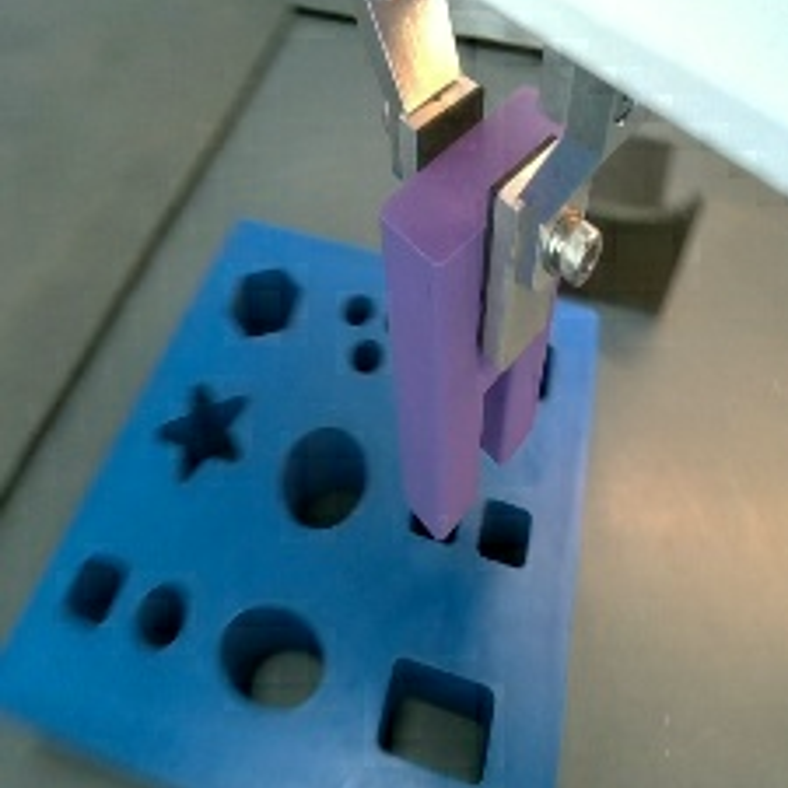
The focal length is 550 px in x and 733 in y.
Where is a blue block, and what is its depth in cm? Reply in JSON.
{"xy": [246, 530], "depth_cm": 25.4}
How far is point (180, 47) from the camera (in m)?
0.449
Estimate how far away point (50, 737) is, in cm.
25.9
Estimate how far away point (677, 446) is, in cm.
33.7
